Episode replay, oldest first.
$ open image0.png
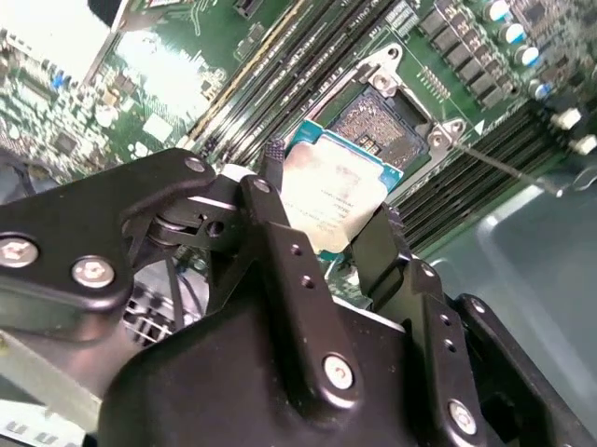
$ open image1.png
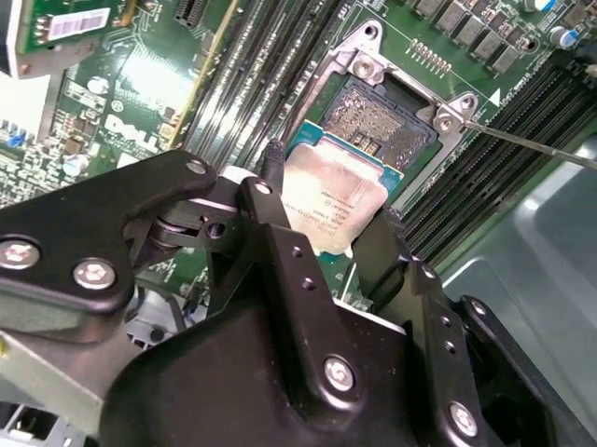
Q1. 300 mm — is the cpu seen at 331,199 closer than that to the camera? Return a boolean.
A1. true

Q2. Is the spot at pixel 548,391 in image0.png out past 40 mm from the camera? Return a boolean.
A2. true

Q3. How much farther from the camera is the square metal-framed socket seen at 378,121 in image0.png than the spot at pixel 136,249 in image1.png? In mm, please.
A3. 111 mm

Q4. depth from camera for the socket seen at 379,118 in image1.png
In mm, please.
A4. about 170 mm

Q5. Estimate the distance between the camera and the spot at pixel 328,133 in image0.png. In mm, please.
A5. about 138 mm

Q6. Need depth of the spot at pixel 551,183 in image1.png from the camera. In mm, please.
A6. about 190 mm

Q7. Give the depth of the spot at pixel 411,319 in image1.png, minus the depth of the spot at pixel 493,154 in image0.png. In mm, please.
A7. -116 mm

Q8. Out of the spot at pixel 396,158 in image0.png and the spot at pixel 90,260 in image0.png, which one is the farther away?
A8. the spot at pixel 396,158 in image0.png

